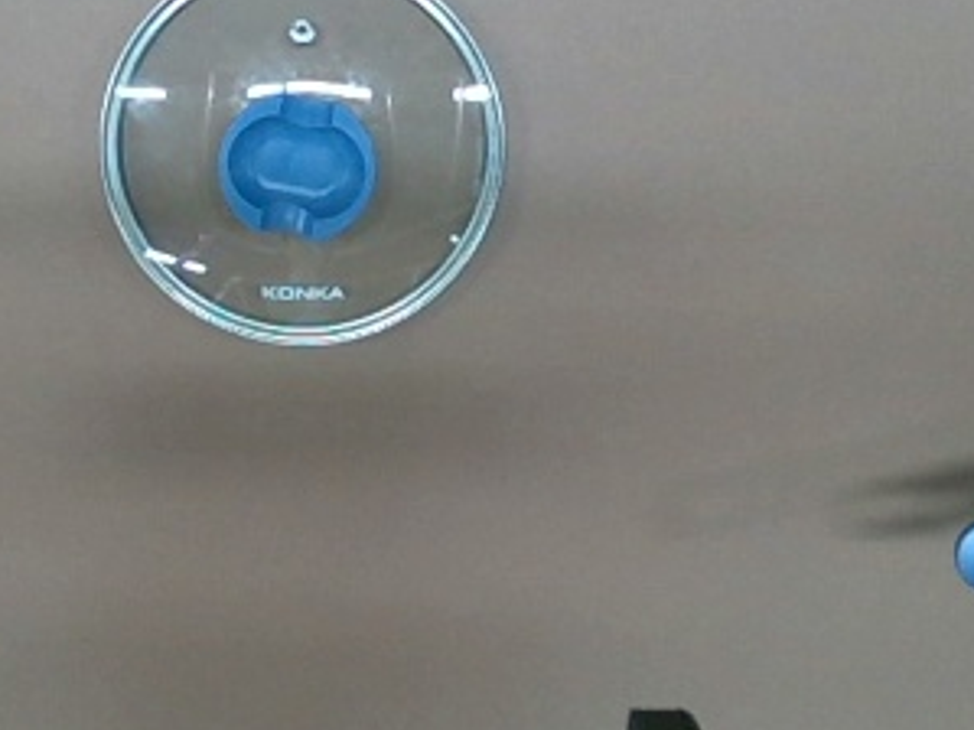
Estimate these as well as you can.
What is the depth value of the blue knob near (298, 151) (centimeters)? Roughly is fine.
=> 49cm
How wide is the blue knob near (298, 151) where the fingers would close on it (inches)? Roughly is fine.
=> 2in
